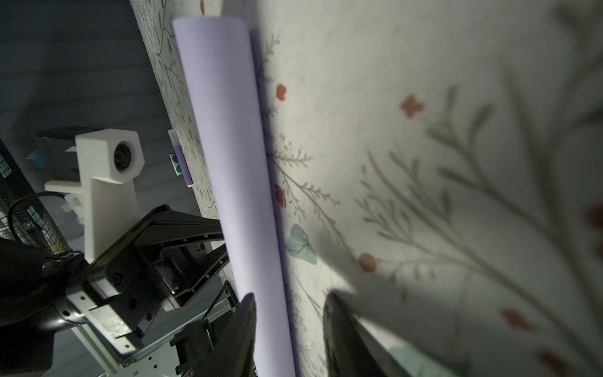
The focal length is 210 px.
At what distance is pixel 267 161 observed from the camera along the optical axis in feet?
0.354

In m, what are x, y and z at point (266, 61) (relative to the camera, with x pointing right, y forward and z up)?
(-0.010, 0.080, 0.044)

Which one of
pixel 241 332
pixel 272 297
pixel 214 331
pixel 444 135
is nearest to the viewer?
pixel 444 135

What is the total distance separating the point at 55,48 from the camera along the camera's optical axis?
1.432 ft

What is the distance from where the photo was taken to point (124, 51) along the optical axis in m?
0.495

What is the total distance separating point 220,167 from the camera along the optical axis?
0.090 m

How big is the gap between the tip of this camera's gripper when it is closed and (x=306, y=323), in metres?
0.052

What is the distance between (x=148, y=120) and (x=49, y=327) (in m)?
0.517

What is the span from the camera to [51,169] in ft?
0.416

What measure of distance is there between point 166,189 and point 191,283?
554mm

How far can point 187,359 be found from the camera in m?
0.412

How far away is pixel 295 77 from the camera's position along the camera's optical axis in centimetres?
6.9

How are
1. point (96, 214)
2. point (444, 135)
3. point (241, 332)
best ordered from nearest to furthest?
point (444, 135)
point (241, 332)
point (96, 214)

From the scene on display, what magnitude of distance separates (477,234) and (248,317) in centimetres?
7.6

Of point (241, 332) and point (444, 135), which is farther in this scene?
point (241, 332)

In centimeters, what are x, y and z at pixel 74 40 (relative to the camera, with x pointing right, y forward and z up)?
(-46.5, 44.9, 28.7)

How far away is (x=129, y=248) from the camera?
141mm

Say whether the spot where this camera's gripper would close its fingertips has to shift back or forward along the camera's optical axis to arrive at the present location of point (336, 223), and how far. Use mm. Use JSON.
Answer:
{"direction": "back", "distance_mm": 20}

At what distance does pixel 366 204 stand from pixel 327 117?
2.6 cm

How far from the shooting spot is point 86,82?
47.5 cm

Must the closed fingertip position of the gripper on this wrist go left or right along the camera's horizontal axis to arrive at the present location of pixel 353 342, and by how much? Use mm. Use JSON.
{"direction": "right", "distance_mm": 19}

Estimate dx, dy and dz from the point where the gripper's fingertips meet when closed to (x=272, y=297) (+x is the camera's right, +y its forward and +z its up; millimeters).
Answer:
(-12, 21, -7)

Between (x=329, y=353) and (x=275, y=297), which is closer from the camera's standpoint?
(x=329, y=353)

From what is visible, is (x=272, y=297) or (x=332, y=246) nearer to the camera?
(x=332, y=246)

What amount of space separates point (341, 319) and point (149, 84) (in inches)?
26.05

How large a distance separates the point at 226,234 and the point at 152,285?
0.320 feet

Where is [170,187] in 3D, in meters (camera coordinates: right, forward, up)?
(-0.364, 0.630, -0.007)
